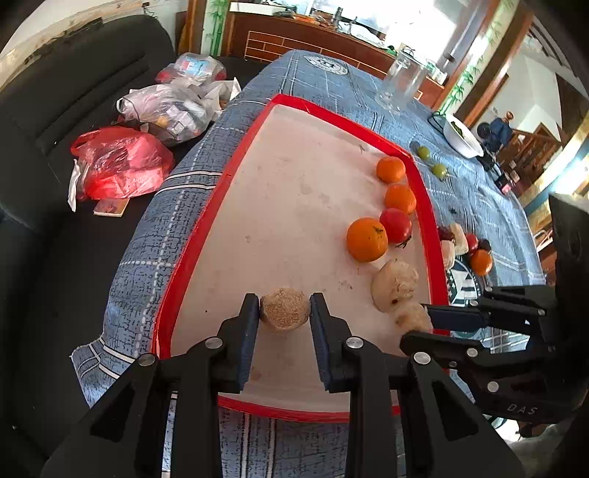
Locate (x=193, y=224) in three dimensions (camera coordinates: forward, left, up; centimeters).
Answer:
(15.7, 6.6, 1.3)

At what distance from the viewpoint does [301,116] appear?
252 mm

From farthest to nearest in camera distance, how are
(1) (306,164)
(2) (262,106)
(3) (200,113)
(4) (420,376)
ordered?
(3) (200,113)
(2) (262,106)
(1) (306,164)
(4) (420,376)

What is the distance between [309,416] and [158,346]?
8.4 centimetres

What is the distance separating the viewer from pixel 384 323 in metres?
0.16

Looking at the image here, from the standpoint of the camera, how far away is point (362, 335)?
0.490ft

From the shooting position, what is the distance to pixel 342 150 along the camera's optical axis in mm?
256

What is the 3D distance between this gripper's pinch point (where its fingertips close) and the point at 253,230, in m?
0.06

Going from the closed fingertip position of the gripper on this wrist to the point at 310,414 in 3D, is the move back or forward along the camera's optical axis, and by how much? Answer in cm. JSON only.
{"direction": "back", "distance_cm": 3.5}

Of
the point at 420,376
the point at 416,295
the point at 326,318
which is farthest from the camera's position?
the point at 416,295

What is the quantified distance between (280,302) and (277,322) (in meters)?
0.01

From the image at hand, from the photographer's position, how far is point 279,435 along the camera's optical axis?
0.10 m

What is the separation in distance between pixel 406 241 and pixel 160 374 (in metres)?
0.21

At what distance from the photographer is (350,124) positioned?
25.4cm

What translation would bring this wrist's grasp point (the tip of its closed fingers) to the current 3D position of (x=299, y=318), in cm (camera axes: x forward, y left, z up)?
(-2.0, -0.9, -0.5)

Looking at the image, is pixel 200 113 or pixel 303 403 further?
pixel 200 113

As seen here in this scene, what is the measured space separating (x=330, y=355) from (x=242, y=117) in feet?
0.82

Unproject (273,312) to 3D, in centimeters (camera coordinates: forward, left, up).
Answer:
(11.1, 0.5, -3.6)

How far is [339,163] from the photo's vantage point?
0.788 ft

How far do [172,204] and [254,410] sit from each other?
155 mm

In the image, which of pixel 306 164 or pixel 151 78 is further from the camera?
pixel 151 78

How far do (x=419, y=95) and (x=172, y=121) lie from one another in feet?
4.01

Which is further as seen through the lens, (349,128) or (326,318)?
(349,128)

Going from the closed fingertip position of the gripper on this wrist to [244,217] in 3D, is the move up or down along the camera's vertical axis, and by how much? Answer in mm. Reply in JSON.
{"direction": "up", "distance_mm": 53}

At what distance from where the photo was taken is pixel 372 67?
821 mm

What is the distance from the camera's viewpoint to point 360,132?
260mm

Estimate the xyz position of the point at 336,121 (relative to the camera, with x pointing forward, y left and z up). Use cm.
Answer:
(25.4, -6.7, 15.3)
